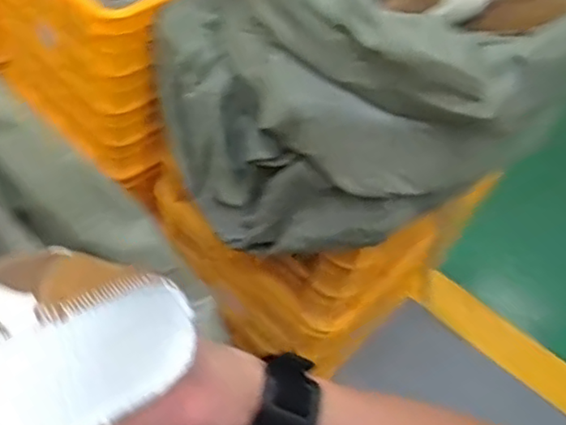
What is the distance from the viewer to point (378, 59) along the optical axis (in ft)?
2.080

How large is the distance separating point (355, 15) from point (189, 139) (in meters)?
0.331

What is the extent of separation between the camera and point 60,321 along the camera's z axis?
27.3 centimetres

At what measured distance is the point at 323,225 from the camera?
0.828 meters

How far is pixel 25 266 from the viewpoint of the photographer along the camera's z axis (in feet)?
0.950

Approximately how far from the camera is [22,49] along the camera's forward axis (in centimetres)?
116.3

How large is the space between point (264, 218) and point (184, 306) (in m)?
0.534

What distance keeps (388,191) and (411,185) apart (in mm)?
27

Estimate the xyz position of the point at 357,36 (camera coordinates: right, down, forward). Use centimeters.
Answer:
(6.6, -16.9, 62.8)

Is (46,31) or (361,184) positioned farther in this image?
(46,31)

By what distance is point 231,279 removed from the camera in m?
1.162

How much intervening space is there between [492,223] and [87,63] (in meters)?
0.693

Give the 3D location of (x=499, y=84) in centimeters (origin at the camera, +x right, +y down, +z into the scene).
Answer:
(19.4, -12.0, 64.6)

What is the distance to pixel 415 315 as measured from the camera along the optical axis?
1493mm

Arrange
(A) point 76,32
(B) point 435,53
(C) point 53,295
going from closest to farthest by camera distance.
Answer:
(C) point 53,295
(B) point 435,53
(A) point 76,32

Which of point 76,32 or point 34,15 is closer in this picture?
point 76,32

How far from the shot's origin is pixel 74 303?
0.280 m

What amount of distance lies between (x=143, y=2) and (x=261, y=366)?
667mm

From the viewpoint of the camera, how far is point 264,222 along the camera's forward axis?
865 mm

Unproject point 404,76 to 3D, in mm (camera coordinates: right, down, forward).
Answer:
(109, -129, 635)

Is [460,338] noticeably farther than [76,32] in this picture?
Yes

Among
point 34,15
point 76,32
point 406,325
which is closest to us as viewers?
point 76,32

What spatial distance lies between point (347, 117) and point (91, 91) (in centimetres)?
53.1
